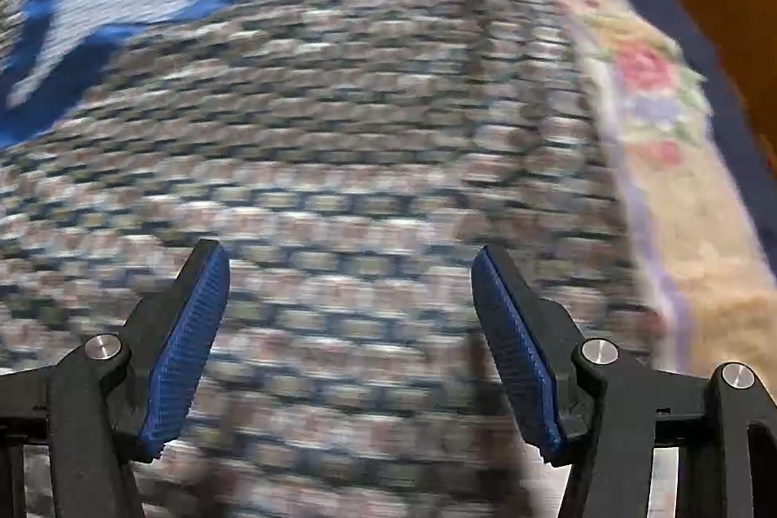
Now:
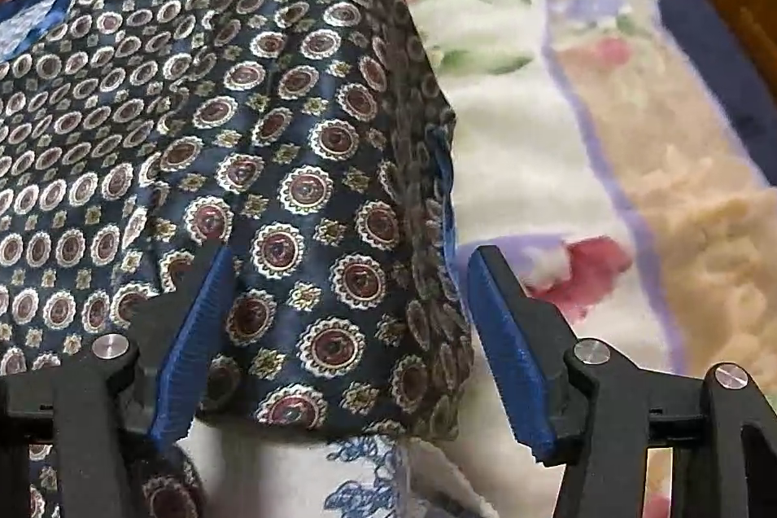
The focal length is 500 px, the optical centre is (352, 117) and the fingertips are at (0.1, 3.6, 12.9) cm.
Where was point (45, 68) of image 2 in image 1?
[237, 43]
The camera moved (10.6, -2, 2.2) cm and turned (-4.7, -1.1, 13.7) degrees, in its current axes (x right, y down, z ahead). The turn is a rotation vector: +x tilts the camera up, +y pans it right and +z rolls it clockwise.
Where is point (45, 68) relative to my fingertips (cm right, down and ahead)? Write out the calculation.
Match in image 1: (237, 43)
Lens distortion: too large to triangulate
Estimated depth ≈ 23.5 cm
Right of the camera ≈ -16.9 cm
Down from the camera ≈ -2.7 cm
Offset = (right, down, depth) − fingertips = (-16.9, -2.7, 23.5) − (0.1, 3.6, 12.9) = (-17.0, -6.3, 10.6) cm
Would closing now pinch that exact spot? no
